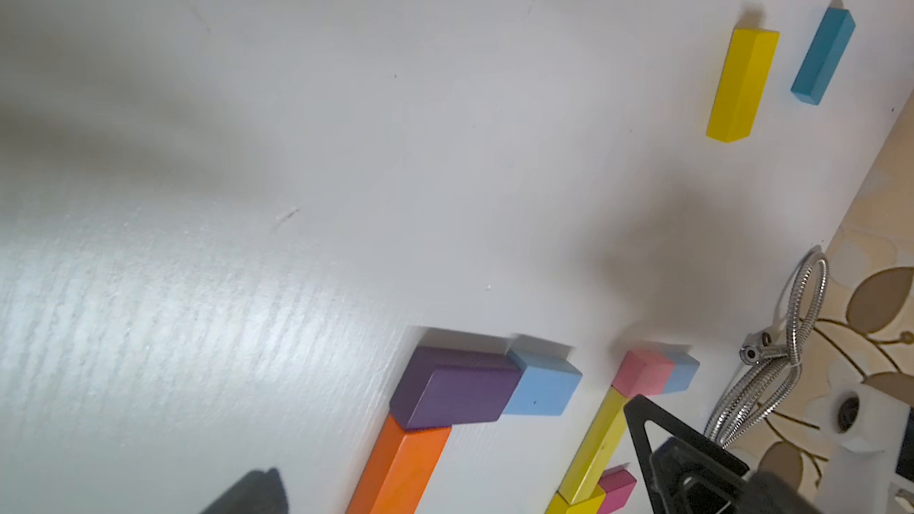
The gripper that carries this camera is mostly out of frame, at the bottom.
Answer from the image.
Forward distance along the tool axis, fingertips to the pink block near column 643, row 371? -> About 7.9 in
Test item: indicate whether the pink block near column 643, row 371 is located left or right of the gripper. -> Right
